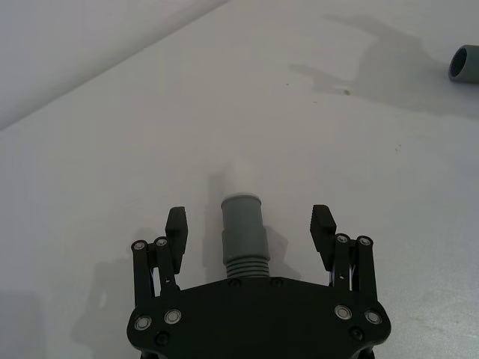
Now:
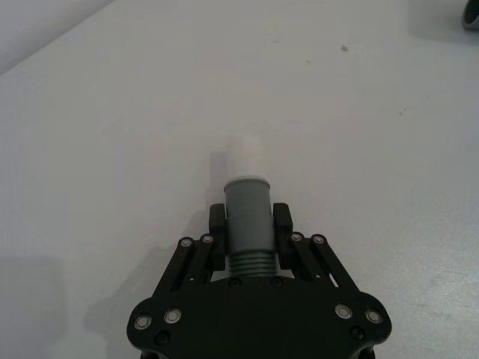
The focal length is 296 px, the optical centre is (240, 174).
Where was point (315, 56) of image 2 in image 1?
[320, 99]
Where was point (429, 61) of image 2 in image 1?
[421, 106]
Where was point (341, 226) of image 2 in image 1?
hidden
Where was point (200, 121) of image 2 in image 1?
[218, 150]
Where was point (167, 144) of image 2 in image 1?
[188, 168]
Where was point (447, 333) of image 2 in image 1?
[439, 347]
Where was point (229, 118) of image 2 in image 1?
[243, 148]
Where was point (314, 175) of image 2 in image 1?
[317, 199]
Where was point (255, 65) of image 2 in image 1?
[268, 105]
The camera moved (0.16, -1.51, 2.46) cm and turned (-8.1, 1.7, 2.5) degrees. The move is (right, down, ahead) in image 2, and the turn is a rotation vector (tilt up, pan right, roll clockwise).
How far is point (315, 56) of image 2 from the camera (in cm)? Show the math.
Same point in image 1: (320, 99)
Lens distortion: small
With the camera's turn undone = (320, 99) rotated by (8.1, -1.7, -2.5) degrees = (310, 50)
Shift in y = 50 − 56 = -6 px, too small to triangulate
Depth by eye ≈ 23.8 cm
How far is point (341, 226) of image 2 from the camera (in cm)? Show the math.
Same point in image 1: hidden, so can't triangulate
Depth by eye ≈ 17.4 cm
